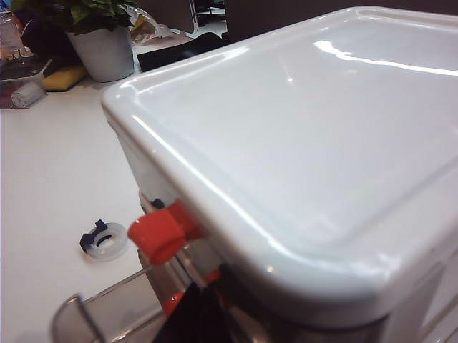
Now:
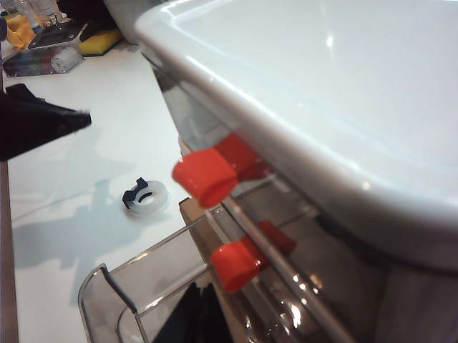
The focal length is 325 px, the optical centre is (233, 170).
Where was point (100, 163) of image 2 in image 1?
[57, 203]
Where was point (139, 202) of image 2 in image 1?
[97, 246]
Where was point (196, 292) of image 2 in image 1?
on the gripper
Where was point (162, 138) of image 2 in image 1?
[125, 177]
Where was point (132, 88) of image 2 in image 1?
[96, 126]
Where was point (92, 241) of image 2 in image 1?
[45, 288]
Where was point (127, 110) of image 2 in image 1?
[89, 148]
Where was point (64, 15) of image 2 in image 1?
[27, 49]
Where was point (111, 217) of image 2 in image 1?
[66, 261]
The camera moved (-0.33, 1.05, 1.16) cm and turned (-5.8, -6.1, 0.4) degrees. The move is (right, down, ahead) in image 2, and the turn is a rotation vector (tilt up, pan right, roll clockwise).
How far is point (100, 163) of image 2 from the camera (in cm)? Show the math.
Match in image 1: (57, 203)
Lens distortion: small
Corrected for the turn = (57, 203) rotated by (5.8, 6.1, -0.4) degrees = (100, 170)
Parallax in y = 170 − 163 = 7 px, too small to triangulate
Estimated depth ≈ 48.6 cm
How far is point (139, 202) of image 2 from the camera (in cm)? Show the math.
Match in image 1: (97, 246)
Lens distortion: small
Corrected for the turn = (97, 246) rotated by (5.8, 6.1, -0.4) degrees = (138, 211)
Parallax in y = 211 − 202 = 9 px, too small to triangulate
Estimated depth ≈ 39.9 cm
